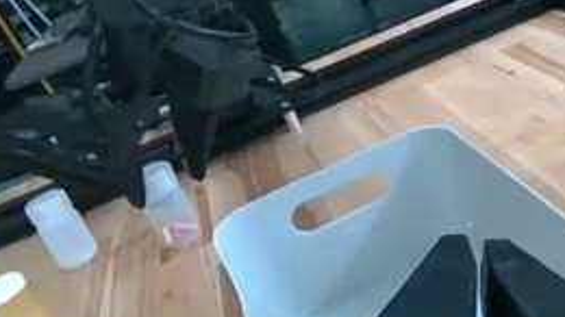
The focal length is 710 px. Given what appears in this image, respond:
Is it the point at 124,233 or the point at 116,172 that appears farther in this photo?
the point at 124,233

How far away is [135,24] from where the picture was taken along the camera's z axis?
45.6cm

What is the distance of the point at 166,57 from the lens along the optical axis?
1.694 feet

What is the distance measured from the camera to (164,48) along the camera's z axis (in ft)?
1.674

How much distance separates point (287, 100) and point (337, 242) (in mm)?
362

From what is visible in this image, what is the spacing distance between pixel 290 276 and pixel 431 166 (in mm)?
102

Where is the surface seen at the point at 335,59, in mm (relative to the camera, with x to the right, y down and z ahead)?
(66, -118, 842)

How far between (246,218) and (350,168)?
63 millimetres

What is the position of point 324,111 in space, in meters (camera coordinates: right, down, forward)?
(0.048, -0.050, 0.757)

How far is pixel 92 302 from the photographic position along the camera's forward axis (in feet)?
1.862

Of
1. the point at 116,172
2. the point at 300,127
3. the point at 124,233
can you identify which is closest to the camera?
the point at 116,172

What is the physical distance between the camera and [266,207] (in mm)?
400

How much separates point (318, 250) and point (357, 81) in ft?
1.263

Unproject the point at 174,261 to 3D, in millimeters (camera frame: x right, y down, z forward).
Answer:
(-80, 80, 576)

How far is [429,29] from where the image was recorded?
807mm

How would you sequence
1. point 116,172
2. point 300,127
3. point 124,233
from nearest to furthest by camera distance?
point 116,172, point 124,233, point 300,127

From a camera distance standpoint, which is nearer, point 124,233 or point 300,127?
point 124,233

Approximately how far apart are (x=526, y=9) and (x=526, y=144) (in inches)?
12.35

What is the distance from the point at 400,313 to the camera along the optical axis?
0.077 m

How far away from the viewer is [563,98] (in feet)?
1.831

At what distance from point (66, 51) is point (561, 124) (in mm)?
922

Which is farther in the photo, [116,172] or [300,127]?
[300,127]

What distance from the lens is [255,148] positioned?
732 mm
